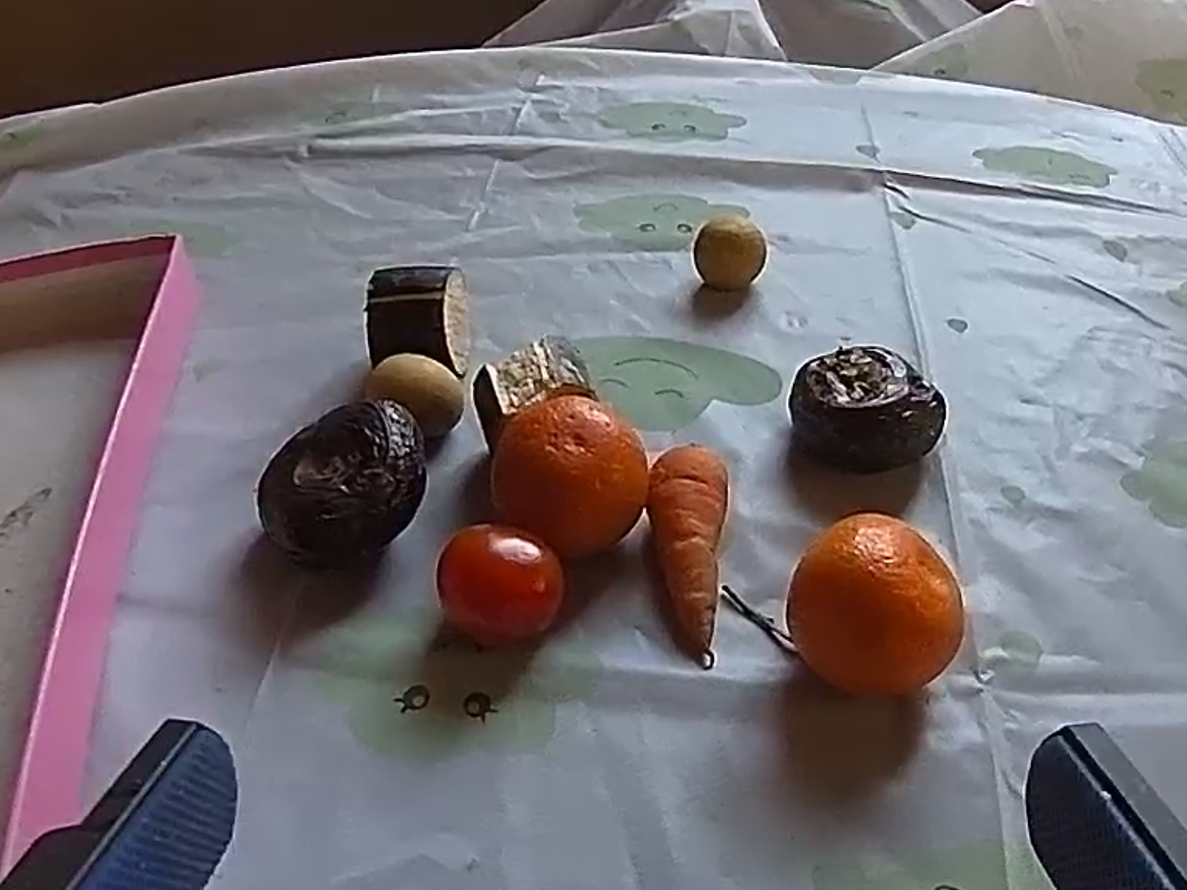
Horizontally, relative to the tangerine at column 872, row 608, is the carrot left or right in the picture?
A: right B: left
B: left
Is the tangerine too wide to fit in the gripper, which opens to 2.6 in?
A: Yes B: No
B: No
